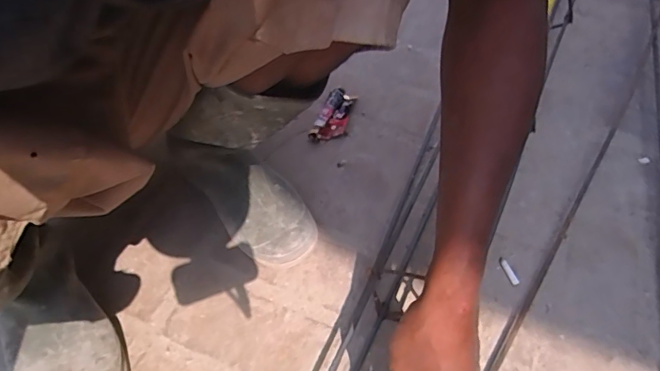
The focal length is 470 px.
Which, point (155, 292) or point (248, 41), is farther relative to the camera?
point (155, 292)

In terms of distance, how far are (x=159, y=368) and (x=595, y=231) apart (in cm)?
57.2

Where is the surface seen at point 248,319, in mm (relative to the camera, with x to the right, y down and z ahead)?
(-95, 156, 540)

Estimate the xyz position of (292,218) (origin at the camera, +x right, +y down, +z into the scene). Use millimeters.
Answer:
(-46, 40, 568)

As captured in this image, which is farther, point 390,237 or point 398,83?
point 398,83

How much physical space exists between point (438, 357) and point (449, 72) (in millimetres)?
218

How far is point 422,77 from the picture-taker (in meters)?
0.804

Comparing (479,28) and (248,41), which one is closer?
(248,41)

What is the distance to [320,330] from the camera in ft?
1.760

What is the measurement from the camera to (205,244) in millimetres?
598

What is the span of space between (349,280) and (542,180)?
0.319 metres

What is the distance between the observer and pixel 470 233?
13.26 inches

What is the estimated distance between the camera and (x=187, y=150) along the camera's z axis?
0.530m

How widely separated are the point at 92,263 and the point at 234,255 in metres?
0.171

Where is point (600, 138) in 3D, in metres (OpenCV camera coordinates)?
(0.401, -0.070, 0.714)

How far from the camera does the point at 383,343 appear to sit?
1.736ft

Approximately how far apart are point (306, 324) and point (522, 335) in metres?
0.252

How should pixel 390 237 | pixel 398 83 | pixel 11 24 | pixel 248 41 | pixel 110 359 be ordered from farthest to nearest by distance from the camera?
pixel 398 83, pixel 390 237, pixel 110 359, pixel 248 41, pixel 11 24

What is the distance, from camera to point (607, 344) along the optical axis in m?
0.542

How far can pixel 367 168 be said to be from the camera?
68.0 centimetres

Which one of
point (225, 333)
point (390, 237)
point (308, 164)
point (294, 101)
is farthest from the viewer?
point (308, 164)

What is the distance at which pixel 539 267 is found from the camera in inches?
23.27

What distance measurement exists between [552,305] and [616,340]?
74 mm
